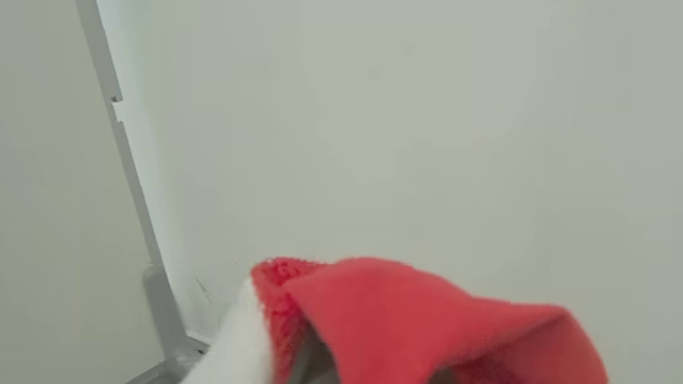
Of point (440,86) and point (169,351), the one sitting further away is point (169,351).
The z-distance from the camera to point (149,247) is 94 centimeters.
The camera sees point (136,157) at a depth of 100 centimeters.
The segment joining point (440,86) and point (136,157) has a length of 57 centimeters.
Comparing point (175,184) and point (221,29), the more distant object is point (175,184).
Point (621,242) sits 54 centimeters from the camera.
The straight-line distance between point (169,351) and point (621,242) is 72 centimeters.
